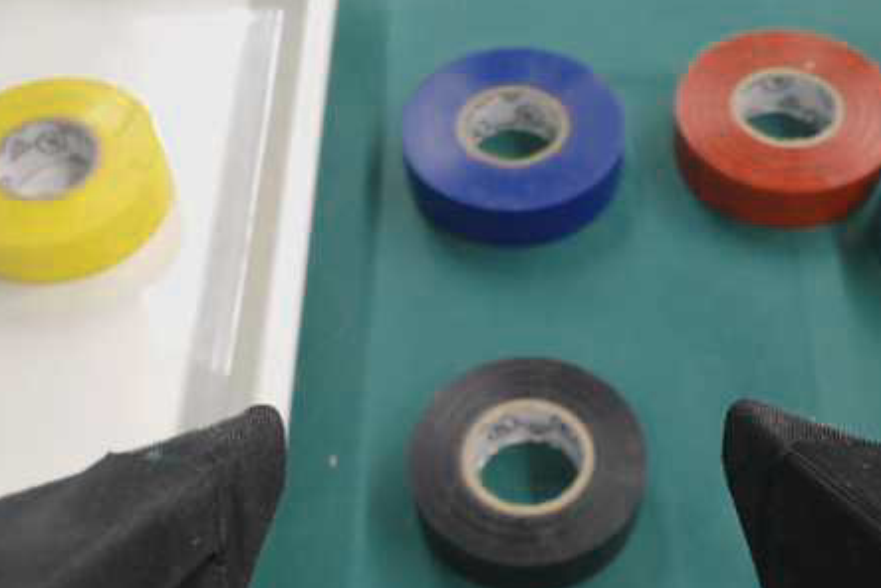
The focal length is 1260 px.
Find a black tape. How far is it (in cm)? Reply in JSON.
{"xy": [548, 549], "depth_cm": 33.6}
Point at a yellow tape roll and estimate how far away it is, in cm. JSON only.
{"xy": [50, 181], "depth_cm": 42.5}
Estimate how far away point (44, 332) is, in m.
0.398
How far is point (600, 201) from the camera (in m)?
0.413
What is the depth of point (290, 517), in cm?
36.3
